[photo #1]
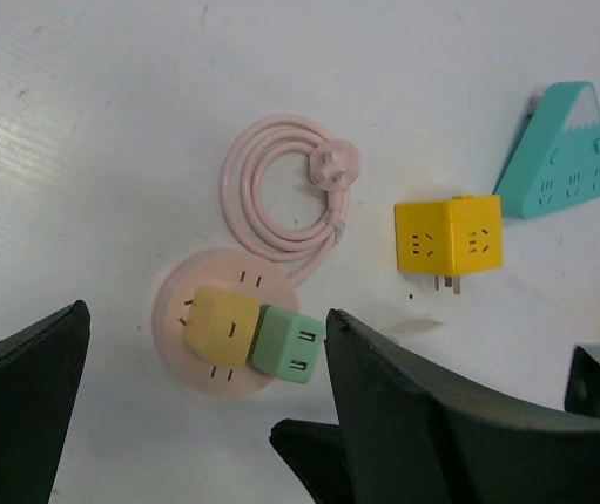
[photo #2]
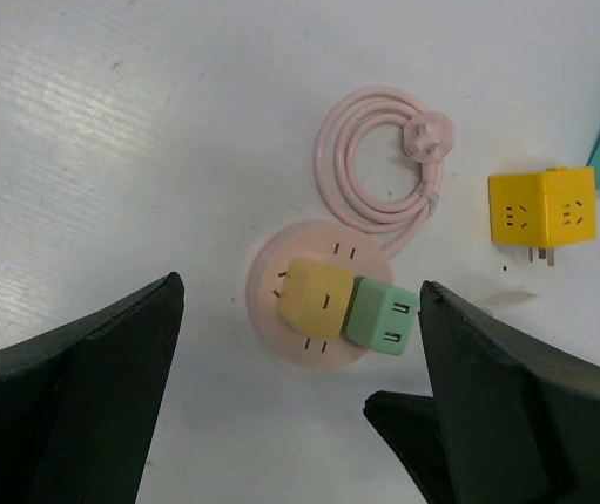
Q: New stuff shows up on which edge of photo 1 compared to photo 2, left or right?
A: Right
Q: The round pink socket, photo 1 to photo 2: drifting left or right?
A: Right
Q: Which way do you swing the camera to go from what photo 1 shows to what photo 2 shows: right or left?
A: Left
